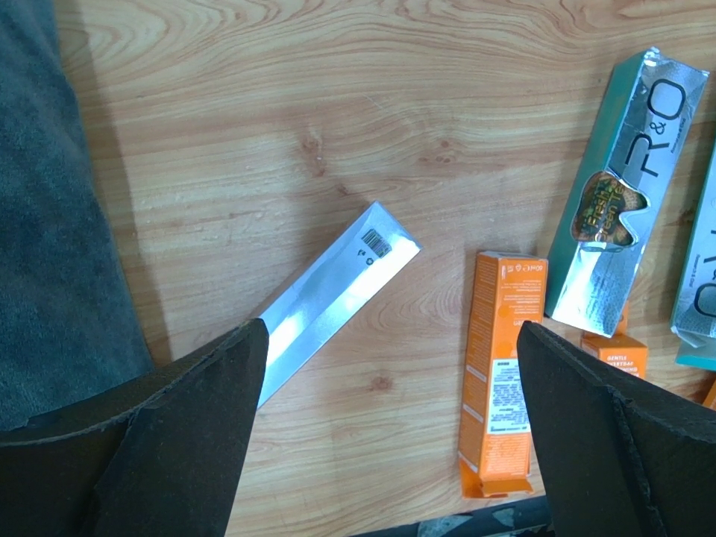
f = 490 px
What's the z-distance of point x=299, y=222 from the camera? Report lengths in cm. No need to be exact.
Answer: Around 34 centimeters.
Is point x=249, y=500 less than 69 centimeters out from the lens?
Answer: yes
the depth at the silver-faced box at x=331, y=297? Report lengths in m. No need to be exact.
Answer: The depth is 0.28 meters.
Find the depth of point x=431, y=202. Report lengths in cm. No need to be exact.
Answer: Maybe 34 centimeters.
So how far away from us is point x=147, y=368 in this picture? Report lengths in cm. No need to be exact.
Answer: Roughly 32 centimeters.
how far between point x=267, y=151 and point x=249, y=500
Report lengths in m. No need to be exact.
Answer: Straight line: 0.25 meters.
